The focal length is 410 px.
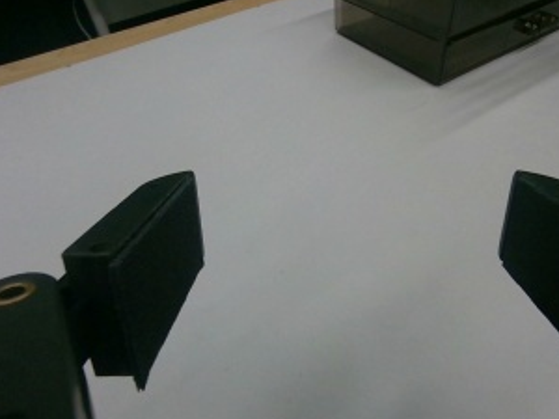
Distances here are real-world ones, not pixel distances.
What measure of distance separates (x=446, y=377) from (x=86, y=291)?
0.457ft

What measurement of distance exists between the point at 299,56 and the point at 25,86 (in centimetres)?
23.8

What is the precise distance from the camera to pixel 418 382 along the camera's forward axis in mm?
155

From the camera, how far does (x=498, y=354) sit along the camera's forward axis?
0.518 ft

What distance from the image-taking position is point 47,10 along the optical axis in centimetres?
155.9

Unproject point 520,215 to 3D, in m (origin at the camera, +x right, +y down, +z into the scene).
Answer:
(0.059, 0.001, 0.093)

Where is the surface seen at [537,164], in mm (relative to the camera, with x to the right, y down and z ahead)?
(159, -28, 233)

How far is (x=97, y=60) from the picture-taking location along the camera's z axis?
0.396m

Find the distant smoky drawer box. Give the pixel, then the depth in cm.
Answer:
(474, 21), 28.2 cm

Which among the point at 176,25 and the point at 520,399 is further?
the point at 176,25

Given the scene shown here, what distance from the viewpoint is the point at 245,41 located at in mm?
394

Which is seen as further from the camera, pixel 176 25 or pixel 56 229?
pixel 176 25

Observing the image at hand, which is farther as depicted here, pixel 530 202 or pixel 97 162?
pixel 97 162

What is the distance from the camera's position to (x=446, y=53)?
285 mm

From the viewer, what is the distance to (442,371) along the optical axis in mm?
157

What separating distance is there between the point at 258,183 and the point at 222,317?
9.0cm

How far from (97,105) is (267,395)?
271mm

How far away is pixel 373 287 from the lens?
0.617ft
